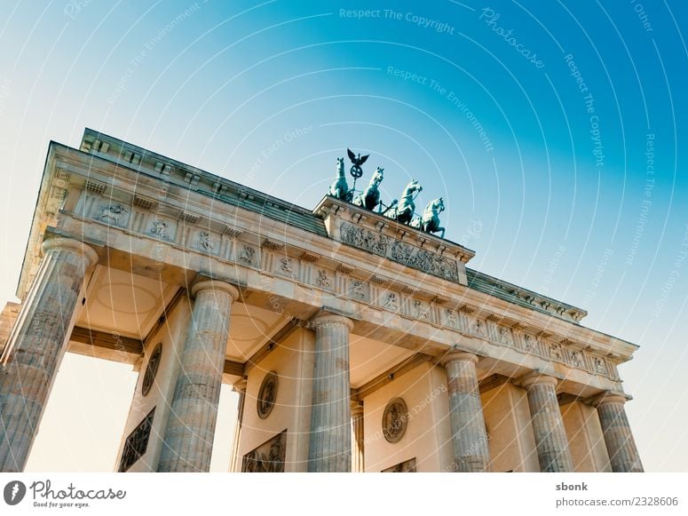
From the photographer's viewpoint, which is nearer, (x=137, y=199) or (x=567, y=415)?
(x=137, y=199)

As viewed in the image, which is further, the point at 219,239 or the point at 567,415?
the point at 567,415

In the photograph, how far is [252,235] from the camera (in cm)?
1807

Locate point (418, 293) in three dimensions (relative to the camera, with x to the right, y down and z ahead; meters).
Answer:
(3.04, 1.45, 20.97)

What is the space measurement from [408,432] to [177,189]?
535 inches

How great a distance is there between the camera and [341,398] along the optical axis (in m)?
17.0

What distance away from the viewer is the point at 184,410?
14.4 meters

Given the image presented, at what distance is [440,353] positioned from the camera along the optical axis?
70.0 ft

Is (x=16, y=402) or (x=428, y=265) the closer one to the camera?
(x=16, y=402)

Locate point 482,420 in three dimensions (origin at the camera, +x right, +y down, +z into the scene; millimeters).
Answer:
(5376, 6308, 19986)

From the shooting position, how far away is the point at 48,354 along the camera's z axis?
13.1 meters

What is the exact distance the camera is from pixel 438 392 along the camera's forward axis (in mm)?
21258

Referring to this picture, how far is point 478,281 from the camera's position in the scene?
24.7 meters

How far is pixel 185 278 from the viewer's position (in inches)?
661

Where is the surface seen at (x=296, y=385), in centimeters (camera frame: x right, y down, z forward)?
(-169, 450, 1807)

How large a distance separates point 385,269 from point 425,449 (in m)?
7.31

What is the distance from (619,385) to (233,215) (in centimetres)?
2095

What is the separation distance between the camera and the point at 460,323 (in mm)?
21983

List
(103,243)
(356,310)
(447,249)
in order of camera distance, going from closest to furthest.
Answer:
1. (103,243)
2. (356,310)
3. (447,249)

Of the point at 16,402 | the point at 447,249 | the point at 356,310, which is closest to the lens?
the point at 16,402

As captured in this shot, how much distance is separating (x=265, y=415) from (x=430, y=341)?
6994mm

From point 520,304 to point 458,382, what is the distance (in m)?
6.93

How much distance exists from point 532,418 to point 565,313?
7.69 m
